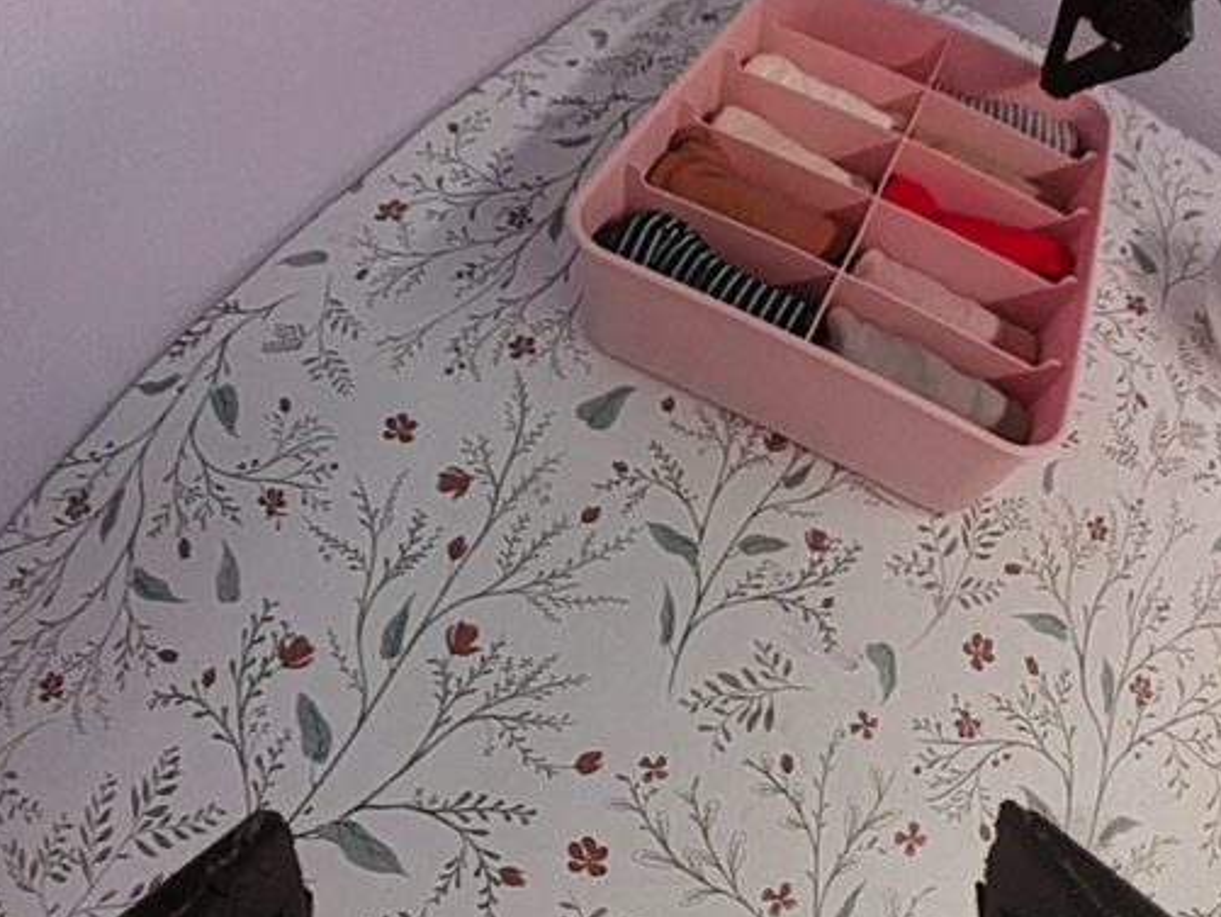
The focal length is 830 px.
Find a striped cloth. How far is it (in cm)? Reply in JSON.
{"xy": [657, 242], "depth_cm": 36.8}
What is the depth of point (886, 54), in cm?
48.1
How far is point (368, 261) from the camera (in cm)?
43.2
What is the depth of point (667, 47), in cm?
54.9
